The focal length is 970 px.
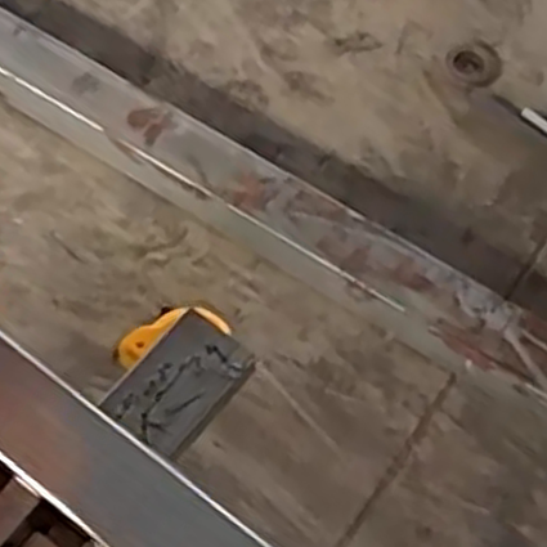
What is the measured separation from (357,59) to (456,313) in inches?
22.07

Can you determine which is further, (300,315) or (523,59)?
(523,59)

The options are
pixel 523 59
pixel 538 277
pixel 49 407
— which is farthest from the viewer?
pixel 523 59

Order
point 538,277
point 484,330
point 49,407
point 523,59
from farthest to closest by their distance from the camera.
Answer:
point 523,59 → point 538,277 → point 484,330 → point 49,407

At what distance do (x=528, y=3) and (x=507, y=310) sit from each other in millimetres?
673

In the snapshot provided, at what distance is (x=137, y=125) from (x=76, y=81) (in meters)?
0.12

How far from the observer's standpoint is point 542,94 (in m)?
1.67

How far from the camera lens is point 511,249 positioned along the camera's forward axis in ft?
5.07

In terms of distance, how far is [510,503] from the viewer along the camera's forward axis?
135.5cm

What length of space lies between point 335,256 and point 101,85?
466 millimetres

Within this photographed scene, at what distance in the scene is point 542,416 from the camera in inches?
54.03

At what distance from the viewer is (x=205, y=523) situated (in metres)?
0.47

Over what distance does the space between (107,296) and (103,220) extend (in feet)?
0.43

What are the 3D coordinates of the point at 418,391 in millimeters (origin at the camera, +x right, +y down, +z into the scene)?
(213, 174, 1425)

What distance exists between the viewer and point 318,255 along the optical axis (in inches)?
55.76

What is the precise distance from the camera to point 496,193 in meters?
1.59

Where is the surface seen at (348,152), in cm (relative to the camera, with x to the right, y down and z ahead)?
(12.2, -19.8, 159.6)

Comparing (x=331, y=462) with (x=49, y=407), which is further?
(x=331, y=462)

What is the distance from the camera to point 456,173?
1595mm

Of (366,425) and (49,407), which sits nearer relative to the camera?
(49,407)

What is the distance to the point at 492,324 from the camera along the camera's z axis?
4.498 feet

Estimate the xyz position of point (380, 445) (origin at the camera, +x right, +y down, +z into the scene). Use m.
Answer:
(0.151, 0.246, 1.376)

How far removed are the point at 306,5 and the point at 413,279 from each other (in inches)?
24.12
